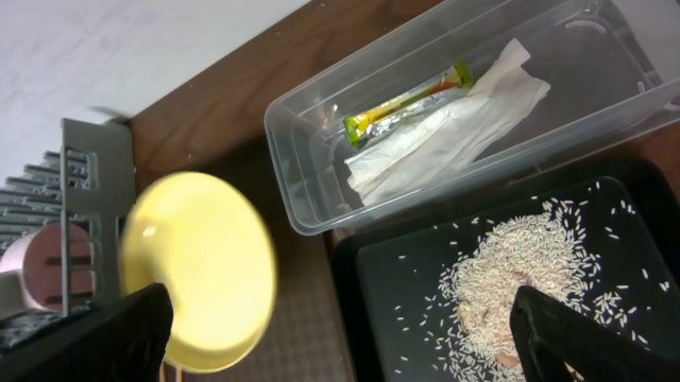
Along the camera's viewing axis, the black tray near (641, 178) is 0.27 m out.
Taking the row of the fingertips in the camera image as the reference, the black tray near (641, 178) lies above it.
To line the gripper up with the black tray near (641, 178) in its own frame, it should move 0.24 m right and 0.03 m down.
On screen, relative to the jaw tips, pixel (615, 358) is lower.
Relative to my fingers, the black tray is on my right.
